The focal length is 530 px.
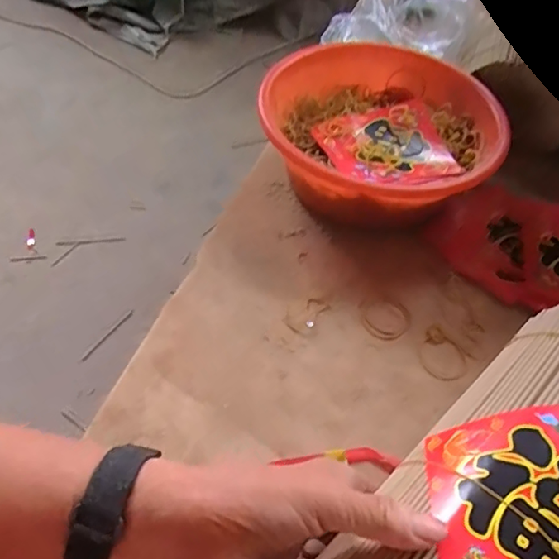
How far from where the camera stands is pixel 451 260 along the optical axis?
1.790 feet

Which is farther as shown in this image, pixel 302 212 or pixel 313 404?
pixel 302 212

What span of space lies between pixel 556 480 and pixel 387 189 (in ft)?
0.979

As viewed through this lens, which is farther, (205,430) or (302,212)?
(302,212)

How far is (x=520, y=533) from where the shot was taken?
273 millimetres

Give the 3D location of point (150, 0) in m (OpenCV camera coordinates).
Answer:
(-0.432, -0.931, 1.760)

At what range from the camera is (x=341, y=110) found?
62.0 centimetres

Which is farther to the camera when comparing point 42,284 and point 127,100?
point 127,100

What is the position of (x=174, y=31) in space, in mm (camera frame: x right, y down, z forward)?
(-347, -824, 1749)

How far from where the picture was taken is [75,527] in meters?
0.271

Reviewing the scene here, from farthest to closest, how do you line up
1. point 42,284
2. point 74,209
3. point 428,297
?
point 74,209 > point 42,284 > point 428,297

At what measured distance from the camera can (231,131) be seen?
1.456m

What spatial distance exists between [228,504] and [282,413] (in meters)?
0.172

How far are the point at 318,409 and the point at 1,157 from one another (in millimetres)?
1169

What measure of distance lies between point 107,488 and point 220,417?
160 millimetres

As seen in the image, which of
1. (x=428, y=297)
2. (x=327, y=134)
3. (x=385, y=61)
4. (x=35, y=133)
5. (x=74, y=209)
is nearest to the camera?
(x=428, y=297)

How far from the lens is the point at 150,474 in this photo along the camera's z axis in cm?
28.2

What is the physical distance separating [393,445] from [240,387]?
133 millimetres

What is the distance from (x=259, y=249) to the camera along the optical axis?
54.1 centimetres

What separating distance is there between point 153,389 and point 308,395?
130 millimetres

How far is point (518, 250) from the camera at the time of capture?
561mm

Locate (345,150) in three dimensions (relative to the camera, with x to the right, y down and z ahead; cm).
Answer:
(7.0, -13.7, 56.0)

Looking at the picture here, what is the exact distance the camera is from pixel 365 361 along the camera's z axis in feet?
1.552
